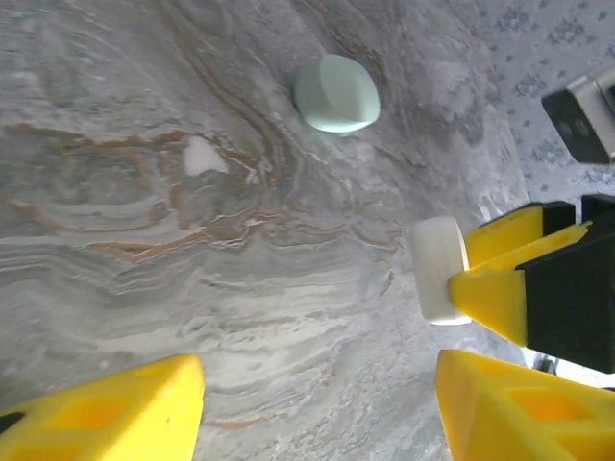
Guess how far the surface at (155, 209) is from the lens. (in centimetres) Maybe 14.5 centimetres.
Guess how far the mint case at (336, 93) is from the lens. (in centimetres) 20.8 centimetres or so.
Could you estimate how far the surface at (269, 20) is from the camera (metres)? About 0.216 metres from the camera.
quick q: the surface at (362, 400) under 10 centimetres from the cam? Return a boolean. false
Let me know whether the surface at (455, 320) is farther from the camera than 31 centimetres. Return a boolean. false
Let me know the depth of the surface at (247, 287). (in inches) 6.7 inches, roughly.
